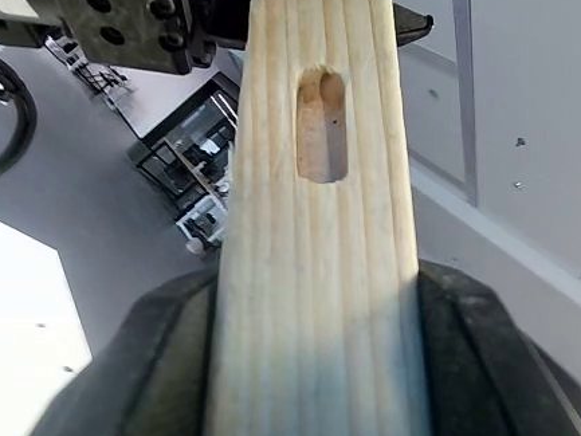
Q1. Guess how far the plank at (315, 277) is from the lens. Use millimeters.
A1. Maybe 83 millimeters.

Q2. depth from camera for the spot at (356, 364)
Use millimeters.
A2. The camera is 76 millimeters from the spot at (356, 364).

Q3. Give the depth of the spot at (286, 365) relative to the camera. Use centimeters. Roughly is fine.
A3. Approximately 8 centimeters.

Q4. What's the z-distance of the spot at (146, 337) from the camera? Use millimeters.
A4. 66 millimeters.

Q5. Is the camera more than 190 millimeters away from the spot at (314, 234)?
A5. Nope.

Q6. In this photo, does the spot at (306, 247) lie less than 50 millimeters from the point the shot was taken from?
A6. Nope.

